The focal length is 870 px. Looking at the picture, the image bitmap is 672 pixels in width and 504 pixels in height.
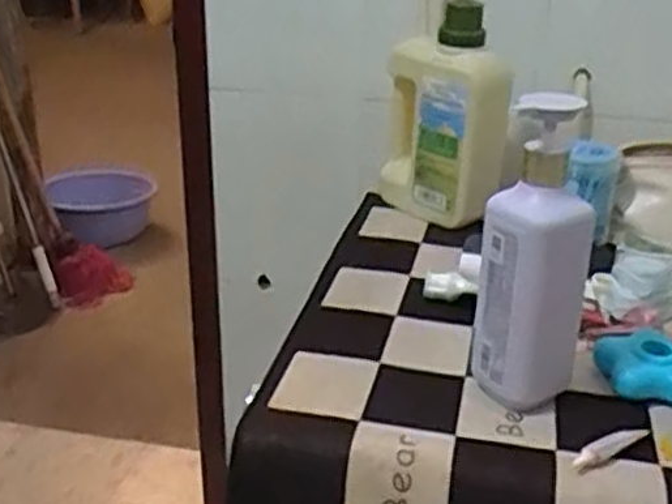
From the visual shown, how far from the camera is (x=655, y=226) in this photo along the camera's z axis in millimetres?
1009

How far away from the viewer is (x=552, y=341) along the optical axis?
2.333 feet

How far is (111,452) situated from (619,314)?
1352 mm

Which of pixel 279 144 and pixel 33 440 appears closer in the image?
pixel 279 144

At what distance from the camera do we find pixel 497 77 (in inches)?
38.95

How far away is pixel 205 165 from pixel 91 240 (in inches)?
55.39

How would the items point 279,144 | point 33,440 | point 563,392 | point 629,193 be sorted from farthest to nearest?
point 33,440 > point 279,144 > point 629,193 > point 563,392

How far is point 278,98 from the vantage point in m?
1.262

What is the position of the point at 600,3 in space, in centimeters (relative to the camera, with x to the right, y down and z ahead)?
(34.3, -32.2, 111.9)

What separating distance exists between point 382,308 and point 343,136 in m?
0.498

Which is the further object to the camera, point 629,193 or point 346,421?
point 629,193

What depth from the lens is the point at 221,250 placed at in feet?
4.593

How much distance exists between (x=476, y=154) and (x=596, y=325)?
10.43 inches

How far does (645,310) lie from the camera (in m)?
0.858

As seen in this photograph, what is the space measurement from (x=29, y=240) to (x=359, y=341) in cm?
213.8

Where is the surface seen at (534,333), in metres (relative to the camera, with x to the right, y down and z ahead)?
(0.160, 0.066, 0.699)

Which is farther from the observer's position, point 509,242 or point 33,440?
point 33,440

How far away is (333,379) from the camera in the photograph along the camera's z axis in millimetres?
752

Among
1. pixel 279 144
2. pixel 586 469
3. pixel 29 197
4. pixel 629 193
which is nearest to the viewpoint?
pixel 586 469

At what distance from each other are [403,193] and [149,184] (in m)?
1.798

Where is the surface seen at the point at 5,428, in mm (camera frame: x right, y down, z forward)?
(-768, 411, 2028)

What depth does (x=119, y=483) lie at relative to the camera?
1.813 metres

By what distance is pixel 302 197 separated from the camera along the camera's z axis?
1.364 metres
